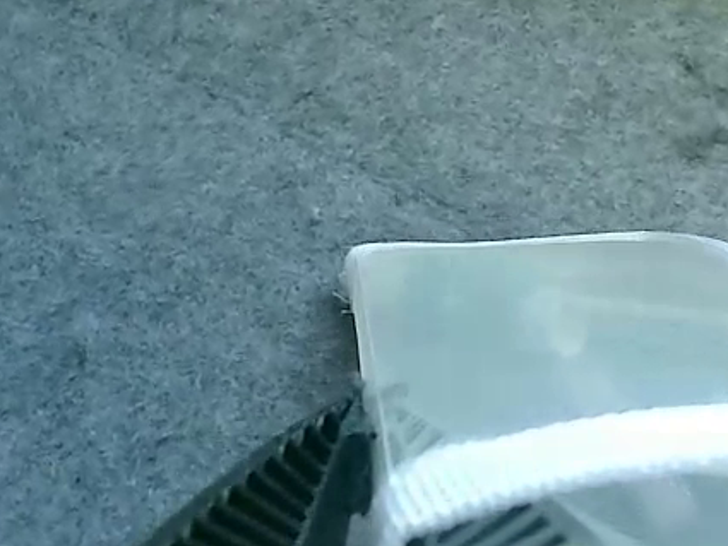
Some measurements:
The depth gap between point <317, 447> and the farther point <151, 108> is twenty-three centimetres.
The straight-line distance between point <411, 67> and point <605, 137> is nine centimetres.
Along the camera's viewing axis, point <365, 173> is thirty-three centimetres out.
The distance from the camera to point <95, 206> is thirty-four centimetres.
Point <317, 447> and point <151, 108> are twenty-seven centimetres apart.
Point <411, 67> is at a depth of thirty-five centimetres.
